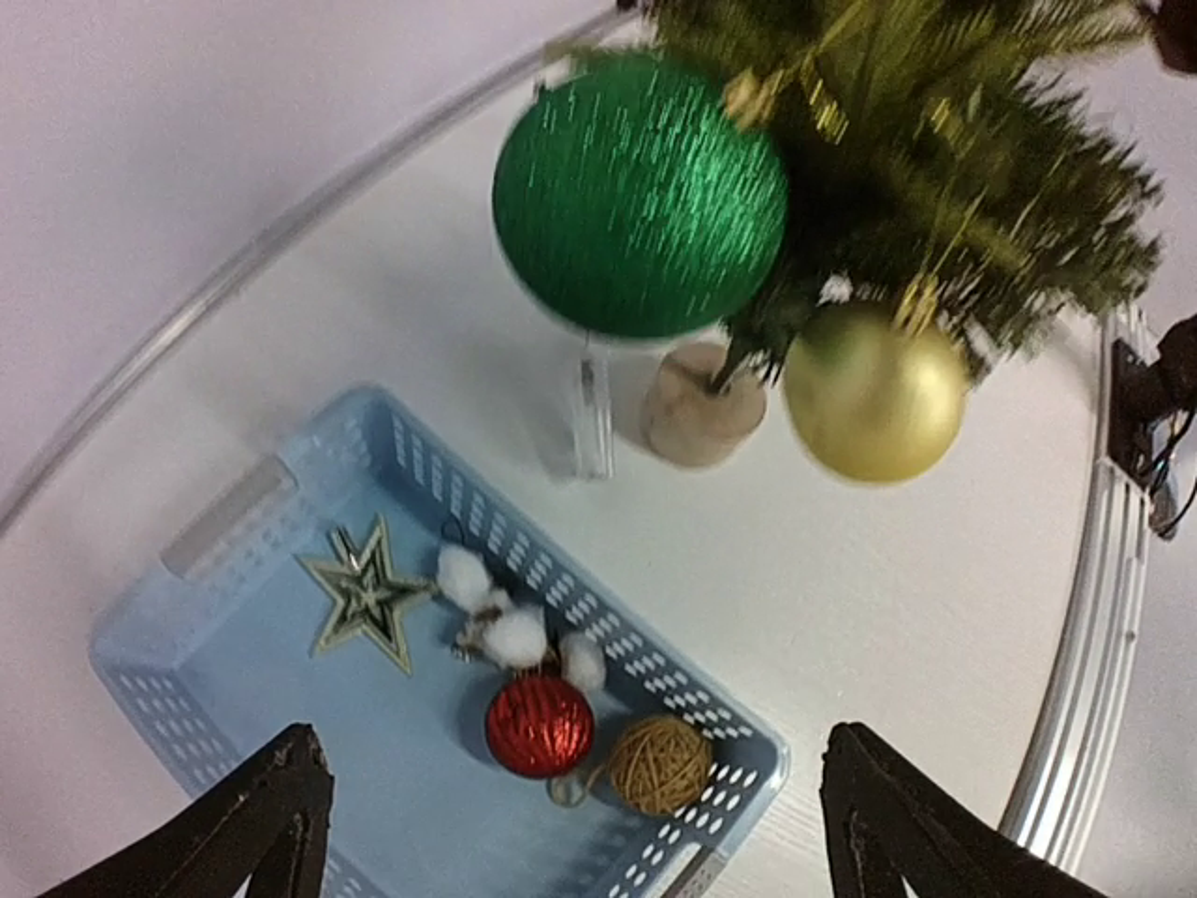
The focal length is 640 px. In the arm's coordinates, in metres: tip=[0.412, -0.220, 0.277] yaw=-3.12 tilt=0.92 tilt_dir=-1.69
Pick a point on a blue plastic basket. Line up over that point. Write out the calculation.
Blue plastic basket: at (223, 526)
Where the gripper would land: (503, 745)
Gap right in the image: about -0.146 m
Gap up in the image: about 0.092 m
Image right, in the arm's axes = (cos(yaw), sin(yaw)) = (cos(-3.12), sin(-3.12)) = (-1.000, -0.022)
Image up, in the arm's axes = (-sin(yaw), cos(yaw)) = (0.022, -1.000)
Move = gap right * image right + gap up * image up = -0.146 * (-1.000, -0.022) + 0.092 * (0.022, -1.000) = (0.148, -0.089) m
New position = tip + move = (0.412, -0.220) + (0.148, -0.089) = (0.560, -0.309) m
Length of the move = sqrt(0.148^2 + (-0.089)^2) = 0.173 m
Lined up already (within 0.02 m)? 0.173 >= 0.02, so no
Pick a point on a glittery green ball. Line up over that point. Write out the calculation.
Glittery green ball: at (638, 197)
Where the gripper would land: (503, 745)
Gap right in the image: about 0.010 m
Gap up in the image: about 0.112 m
Image right, in the arm's axes = (cos(yaw), sin(yaw)) = (cos(-3.12), sin(-3.12)) = (-1.000, -0.022)
Image up, in the arm's axes = (-sin(yaw), cos(yaw)) = (0.022, -1.000)
Move = gap right * image right + gap up * image up = 0.010 * (-1.000, -0.022) + 0.112 * (0.022, -1.000) = (-0.008, -0.112) m
New position = tip + move = (0.412, -0.220) + (-0.008, -0.112) = (0.404, -0.332) m
Length of the move = sqrt((-0.008)^2 + (-0.112)^2) = 0.112 m
Lined up already (within 0.02 m)? 0.112 >= 0.02, so no
